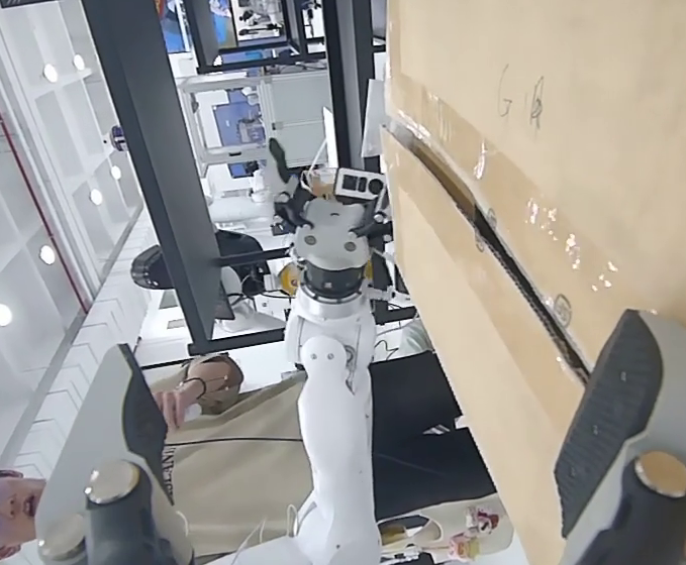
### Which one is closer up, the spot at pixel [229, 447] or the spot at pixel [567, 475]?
the spot at pixel [567, 475]

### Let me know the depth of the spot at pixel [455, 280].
approx. 218 mm

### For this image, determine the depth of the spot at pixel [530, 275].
approx. 143 mm

